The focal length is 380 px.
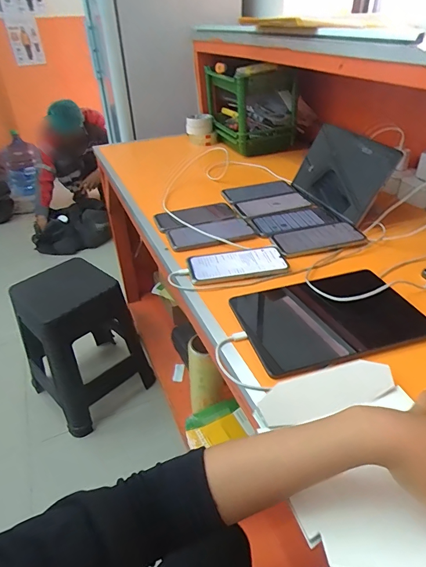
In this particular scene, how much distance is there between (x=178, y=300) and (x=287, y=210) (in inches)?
34.17

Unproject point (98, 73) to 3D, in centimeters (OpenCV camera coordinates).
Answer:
(-62.2, -114.2, 203.9)

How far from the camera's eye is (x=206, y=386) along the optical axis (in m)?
1.050

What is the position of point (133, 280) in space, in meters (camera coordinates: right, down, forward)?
(-0.381, -0.013, 1.804)

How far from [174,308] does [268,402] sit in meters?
1.112

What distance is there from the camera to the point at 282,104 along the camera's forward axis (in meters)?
1.230

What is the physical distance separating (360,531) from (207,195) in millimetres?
885

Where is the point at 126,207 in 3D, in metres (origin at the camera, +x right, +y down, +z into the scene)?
(-0.329, -0.289, 1.433)

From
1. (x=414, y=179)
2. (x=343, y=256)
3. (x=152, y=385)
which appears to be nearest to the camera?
(x=343, y=256)

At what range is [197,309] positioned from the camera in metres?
0.635

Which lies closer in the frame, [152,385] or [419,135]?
[419,135]

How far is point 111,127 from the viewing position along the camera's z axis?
74.91 inches

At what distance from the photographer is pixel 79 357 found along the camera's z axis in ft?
5.727

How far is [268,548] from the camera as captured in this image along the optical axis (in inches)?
35.15

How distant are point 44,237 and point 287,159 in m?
1.986

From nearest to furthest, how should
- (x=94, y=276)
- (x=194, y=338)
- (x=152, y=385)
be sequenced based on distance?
(x=194, y=338) < (x=94, y=276) < (x=152, y=385)

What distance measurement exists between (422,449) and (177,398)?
1.156m

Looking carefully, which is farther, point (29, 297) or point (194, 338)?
point (29, 297)

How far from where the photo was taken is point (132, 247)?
1.653 meters

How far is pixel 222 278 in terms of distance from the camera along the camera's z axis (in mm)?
626

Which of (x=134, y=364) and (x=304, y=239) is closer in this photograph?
(x=304, y=239)

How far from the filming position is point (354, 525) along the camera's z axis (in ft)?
1.067

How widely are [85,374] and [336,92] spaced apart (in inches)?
58.73
